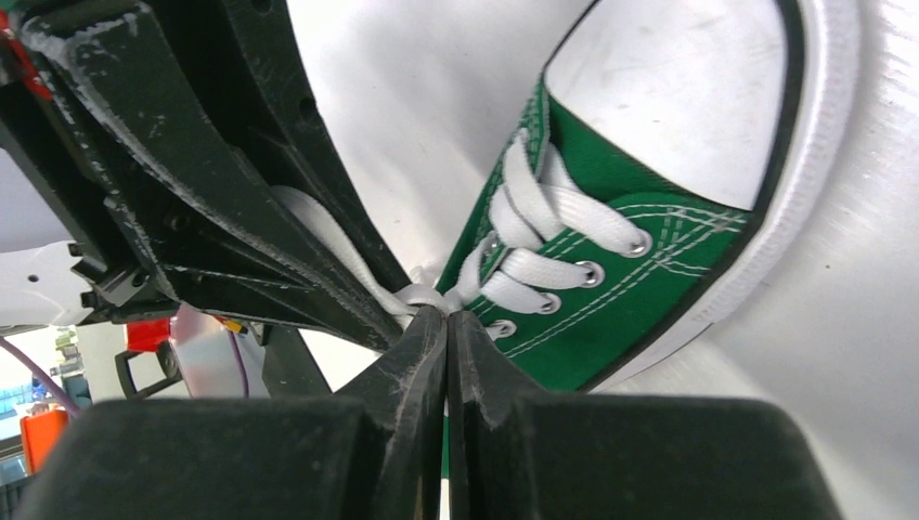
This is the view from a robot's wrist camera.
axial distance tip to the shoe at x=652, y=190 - 0.012 m
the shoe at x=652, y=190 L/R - right
